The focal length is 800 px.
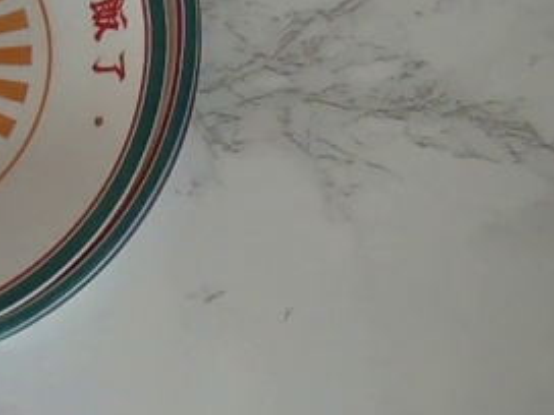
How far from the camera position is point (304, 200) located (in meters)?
0.266

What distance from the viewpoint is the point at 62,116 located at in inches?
10.15

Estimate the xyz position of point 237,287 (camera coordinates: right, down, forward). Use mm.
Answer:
(-13, 27, 264)

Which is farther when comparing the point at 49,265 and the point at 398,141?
the point at 398,141

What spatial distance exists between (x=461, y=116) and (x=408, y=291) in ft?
0.201

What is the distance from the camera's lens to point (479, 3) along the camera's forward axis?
0.885ft

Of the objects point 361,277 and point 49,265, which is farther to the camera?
point 361,277

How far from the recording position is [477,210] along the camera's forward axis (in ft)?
0.858

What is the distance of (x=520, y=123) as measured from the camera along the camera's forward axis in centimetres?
26.4

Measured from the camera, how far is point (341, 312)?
26.1 cm

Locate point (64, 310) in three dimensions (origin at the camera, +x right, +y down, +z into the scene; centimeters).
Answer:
(-7.0, 3.4, 26.7)

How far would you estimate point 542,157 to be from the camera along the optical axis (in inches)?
10.33

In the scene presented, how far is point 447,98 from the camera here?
267 millimetres

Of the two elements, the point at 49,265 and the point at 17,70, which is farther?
the point at 17,70

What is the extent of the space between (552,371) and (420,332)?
45mm

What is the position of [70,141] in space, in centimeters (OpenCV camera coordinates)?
(-6.4, -2.1, 25.4)

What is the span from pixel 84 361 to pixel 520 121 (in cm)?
16.5

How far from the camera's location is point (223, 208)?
0.877 ft

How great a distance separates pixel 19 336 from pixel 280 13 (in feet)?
0.456

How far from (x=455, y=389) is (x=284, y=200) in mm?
84

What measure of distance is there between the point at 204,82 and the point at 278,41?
0.093 ft
